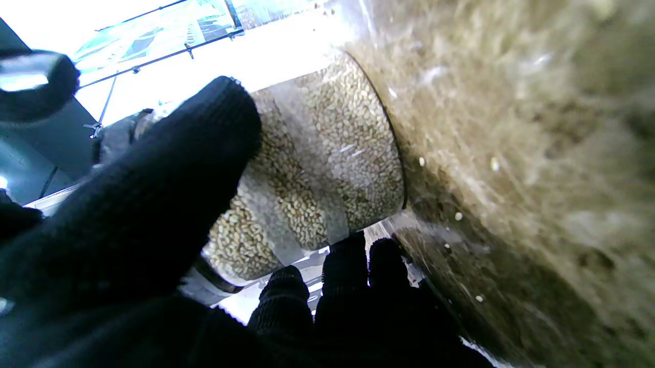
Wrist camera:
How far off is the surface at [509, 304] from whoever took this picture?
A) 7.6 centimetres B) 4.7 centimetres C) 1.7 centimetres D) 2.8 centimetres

A

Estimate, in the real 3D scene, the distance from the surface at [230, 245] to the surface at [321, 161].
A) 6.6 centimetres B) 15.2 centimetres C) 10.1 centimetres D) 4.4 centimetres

D

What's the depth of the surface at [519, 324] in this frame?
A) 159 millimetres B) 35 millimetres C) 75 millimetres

C

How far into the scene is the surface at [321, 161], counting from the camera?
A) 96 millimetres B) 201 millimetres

A

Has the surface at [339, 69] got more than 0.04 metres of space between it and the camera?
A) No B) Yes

B

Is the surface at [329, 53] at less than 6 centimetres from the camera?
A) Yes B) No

B

